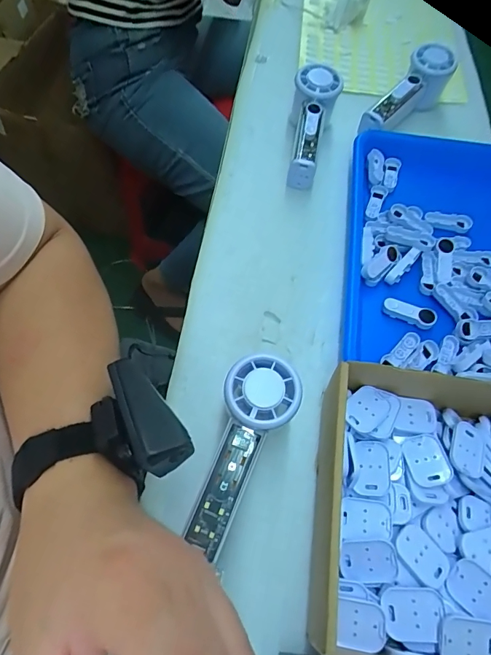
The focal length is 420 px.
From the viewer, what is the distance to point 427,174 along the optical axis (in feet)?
1.770

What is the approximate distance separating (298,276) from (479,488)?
24.5cm

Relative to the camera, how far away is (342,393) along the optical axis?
0.320 m

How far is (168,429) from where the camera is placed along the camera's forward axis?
0.233m

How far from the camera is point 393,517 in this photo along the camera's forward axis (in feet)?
1.011

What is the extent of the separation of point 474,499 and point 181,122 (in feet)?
2.629

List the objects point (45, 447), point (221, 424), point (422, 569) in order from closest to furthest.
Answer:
point (45, 447) < point (422, 569) < point (221, 424)

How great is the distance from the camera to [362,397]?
338 millimetres

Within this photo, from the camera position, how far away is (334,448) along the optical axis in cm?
33.3

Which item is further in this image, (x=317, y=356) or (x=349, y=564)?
(x=317, y=356)

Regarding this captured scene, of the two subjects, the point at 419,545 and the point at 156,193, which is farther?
the point at 156,193

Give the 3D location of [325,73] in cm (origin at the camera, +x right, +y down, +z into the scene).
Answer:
(9.5, -30.1, 49.6)

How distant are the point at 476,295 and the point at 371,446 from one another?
202 millimetres

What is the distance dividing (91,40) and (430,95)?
0.606m

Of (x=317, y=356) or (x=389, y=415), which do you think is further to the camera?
(x=317, y=356)

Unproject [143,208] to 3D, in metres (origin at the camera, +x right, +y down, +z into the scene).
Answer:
(-0.286, -0.335, 1.177)

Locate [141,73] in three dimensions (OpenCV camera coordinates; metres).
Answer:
(-0.196, -0.480, 0.792)

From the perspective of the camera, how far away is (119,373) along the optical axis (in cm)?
25.2

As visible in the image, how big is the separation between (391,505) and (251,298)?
0.727ft

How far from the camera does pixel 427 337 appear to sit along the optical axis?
39.7 cm

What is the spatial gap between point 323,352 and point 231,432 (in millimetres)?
131

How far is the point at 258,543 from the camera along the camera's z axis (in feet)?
1.089

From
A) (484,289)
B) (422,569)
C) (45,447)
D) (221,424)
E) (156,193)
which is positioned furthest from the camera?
(156,193)
